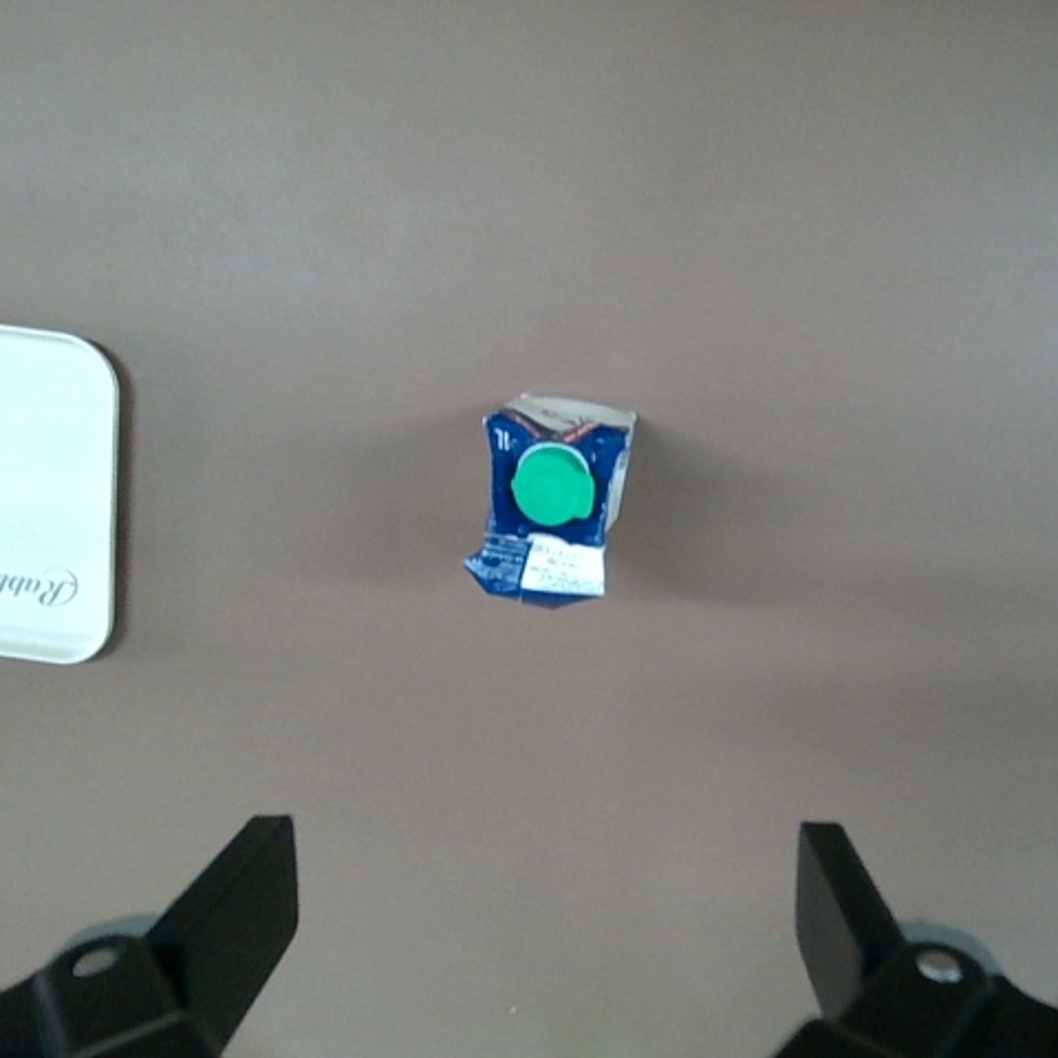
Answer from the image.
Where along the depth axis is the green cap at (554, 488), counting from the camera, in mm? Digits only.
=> 360
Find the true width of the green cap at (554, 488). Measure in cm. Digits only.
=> 3.3
